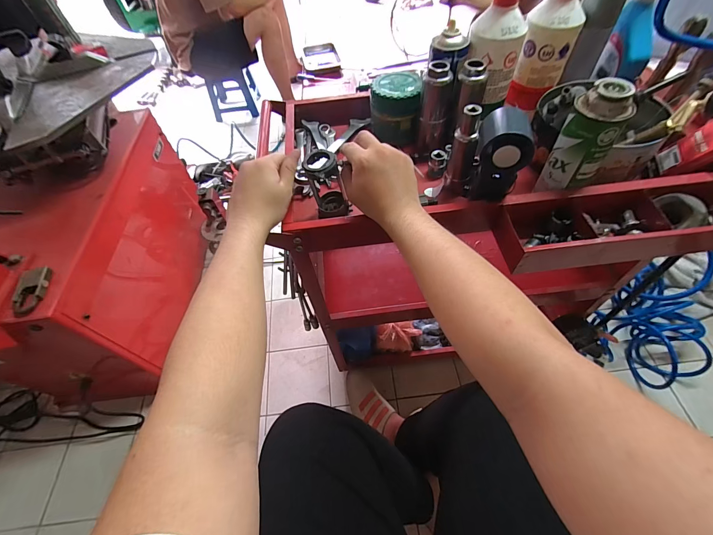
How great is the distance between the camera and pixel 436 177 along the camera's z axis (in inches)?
23.11

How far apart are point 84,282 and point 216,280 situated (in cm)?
61.6

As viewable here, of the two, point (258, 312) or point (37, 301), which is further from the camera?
point (37, 301)

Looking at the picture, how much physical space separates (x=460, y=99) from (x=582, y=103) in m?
0.20

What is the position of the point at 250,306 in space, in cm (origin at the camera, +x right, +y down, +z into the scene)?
(-10.1, 3.7, 31.0)

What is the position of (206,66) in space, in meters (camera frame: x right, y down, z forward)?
(-0.853, -1.146, 1.868)

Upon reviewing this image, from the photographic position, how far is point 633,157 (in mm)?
492

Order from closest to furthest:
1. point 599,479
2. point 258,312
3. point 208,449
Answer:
1. point 599,479
2. point 208,449
3. point 258,312

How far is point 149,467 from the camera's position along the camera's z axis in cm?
19.2

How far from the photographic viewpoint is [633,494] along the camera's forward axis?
0.16 m

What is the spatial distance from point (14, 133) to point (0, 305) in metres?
0.38

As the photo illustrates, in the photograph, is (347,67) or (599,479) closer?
(599,479)

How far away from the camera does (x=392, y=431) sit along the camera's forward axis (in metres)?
0.86

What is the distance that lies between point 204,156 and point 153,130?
2.191 feet

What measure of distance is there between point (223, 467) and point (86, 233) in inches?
32.48

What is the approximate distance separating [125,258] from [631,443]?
1.62 meters

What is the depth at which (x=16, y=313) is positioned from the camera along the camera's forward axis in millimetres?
648

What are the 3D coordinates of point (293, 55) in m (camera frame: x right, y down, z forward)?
(-0.436, -1.477, 2.283)

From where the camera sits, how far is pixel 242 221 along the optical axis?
0.40 m

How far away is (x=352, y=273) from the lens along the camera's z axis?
86.1cm

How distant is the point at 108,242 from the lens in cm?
80.3

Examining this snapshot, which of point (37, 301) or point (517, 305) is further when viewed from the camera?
point (37, 301)

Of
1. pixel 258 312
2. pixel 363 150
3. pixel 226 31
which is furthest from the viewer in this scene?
pixel 226 31
